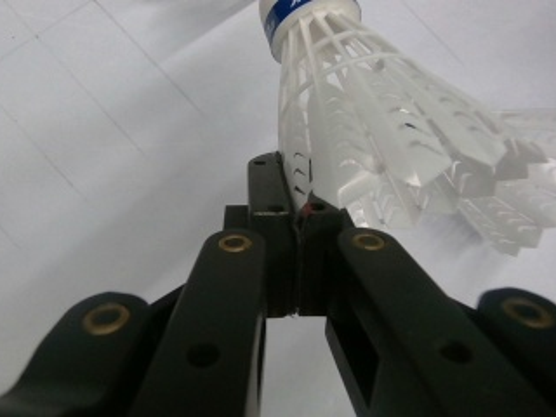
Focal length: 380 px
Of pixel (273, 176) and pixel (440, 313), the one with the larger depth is pixel (273, 176).
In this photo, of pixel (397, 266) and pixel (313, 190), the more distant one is pixel (313, 190).
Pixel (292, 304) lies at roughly 0.091 metres from the camera.
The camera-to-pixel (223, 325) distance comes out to 0.057 metres.
